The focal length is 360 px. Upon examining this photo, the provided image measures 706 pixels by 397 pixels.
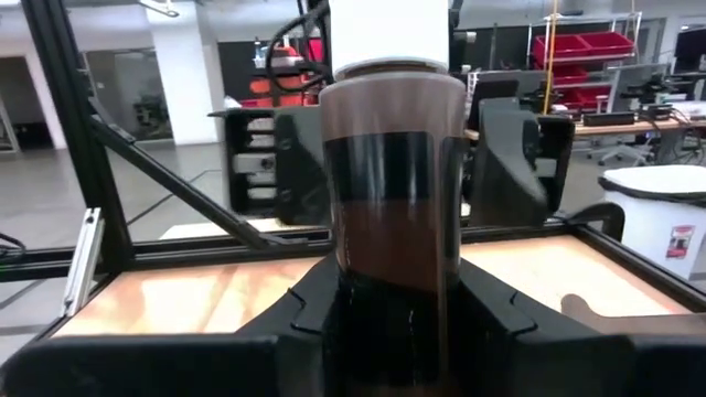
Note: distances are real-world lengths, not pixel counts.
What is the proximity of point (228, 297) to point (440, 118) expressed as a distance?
17.81 inches

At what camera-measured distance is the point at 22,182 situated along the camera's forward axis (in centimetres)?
447.1

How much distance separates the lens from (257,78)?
2475 millimetres

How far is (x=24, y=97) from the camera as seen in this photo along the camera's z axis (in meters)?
4.846

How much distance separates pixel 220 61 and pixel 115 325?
4898 millimetres

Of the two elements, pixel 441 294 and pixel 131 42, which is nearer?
pixel 441 294

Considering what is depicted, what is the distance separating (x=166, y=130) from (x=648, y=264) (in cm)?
585.7

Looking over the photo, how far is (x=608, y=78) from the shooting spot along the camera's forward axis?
169.00 inches

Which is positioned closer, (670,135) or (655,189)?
(655,189)

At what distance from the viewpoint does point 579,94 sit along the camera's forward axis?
4.364m

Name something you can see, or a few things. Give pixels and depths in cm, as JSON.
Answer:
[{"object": "white cap", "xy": [389, 33], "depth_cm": 8.0}]

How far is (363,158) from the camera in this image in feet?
0.258

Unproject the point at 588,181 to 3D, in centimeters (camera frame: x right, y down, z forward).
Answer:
(229.6, -19.3, 347.7)

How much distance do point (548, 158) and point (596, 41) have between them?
5321 millimetres

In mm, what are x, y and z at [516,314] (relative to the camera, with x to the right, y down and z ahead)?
(29, 21, 64)

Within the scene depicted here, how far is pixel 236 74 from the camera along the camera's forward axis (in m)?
4.658

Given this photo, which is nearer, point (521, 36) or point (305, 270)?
point (305, 270)

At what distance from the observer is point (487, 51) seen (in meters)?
4.833
